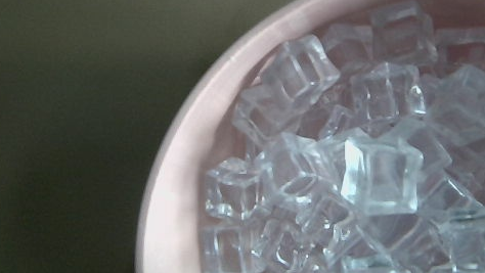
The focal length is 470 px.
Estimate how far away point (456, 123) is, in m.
0.187
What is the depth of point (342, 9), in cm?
17.6
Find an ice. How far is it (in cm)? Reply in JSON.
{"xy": [463, 114], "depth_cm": 18.5}
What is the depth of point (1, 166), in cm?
24.9
